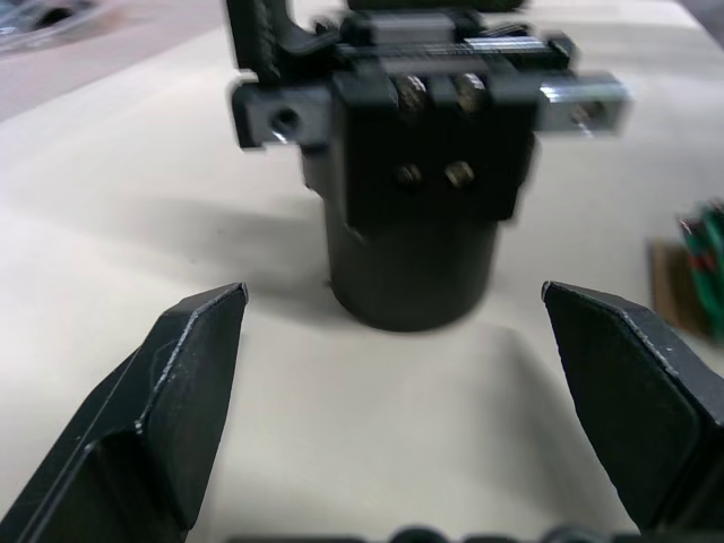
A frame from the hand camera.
**From where this photo was taken, how far away is the spot at (553, 412) in mm? Roughly is fine.**
98

**What's the range from the camera to the spot at (375, 427) in mm? Roughly is fine.**
98

**Guess how far the spot at (429, 203) is from the lens. Give it in mm. Roughly is fine.**
85

**how far away is the spot at (466, 312) from the camera in this shot
Give it in mm. Roughly is fine.**
121

**Find the depth of the spot at (216, 267). Give it in mm. Roughly is fine.**
142

**What's the depth of the spot at (249, 476) in this frame in mm? Roughly is fine.**
90

**How far back from the lens is the spot at (557, 106) in mm? Roughly is fine.**
78

